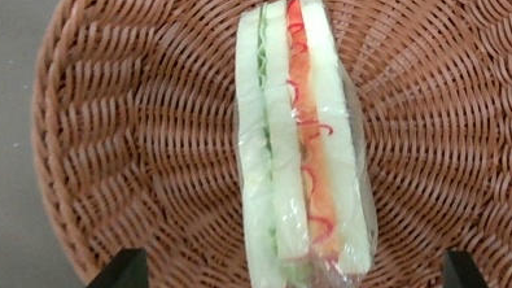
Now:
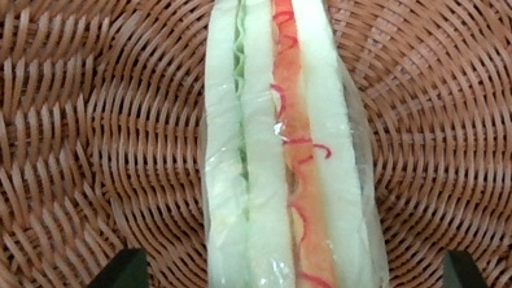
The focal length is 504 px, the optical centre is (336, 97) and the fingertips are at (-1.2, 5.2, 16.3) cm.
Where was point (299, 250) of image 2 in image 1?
[309, 199]
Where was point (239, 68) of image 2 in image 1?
[262, 67]
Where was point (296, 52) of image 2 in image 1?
[306, 55]
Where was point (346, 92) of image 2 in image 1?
[345, 86]
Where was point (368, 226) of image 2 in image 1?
[360, 183]
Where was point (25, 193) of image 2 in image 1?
[88, 168]
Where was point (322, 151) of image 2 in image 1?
[326, 129]
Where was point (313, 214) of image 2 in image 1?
[319, 174]
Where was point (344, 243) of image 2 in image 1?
[342, 193]
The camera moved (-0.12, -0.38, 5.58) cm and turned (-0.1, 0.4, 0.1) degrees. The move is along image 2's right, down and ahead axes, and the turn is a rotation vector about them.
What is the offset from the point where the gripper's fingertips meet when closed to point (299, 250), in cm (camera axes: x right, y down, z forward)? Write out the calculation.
Match in image 1: (309, 199)
Lens distortion: small
Corrected for the turn = (309, 199) rotated by (0.1, -0.4, -0.1) degrees = (306, 198)
Parallax in y = 198 - 250 = -52 px
Pixels from centre = 198 - 97 = 101 px
Depth = (focal length * move down - pixels from centre * move ahead) / parallax = (504 * (-0.38) - 101 * 5.58) / (-52) = (-191.52 - 563.58) / (-52) = -755.1 / (-52) = 14.5 cm
Right of the camera = (x - centre x) * depth / focal length = (299 - 336) * 14.5 / 504 = -1.1 cm
Down from the camera = (y - centre y) * depth / focal length = (250 - 97) * 14.5 / 504 = 4.4 cm
From the fingertips = (right, down, depth) - fingertips = (-1.1, 4.4, 14.5) - (-1.2, 5.2, 16.3) = (0.1, -0.8, -1.8) cm
Would the fingertips close on that exact spot? maybe
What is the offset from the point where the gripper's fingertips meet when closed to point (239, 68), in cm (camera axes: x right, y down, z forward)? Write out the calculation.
Match in image 1: (262, 67)
Lens distortion: small, but there's too little parallax to triangulate reliably
Estimated depth ~ 18.2 cm
Right of the camera = (x - centre x) * depth / focal length = (239 - 336) * 18.2 / 504 = -3.5 cm
Down from the camera = (y - centre y) * depth / focal length = (68 - 97) * 18.2 / 504 = -1.0 cm
From the fingertips = (right, down, depth) - fingertips = (-3.5, -1.0, 18.2) - (-1.2, 5.2, 16.3) = (-2.3, -6.2, 1.9) cm
Would the fingertips close on that exact spot? no
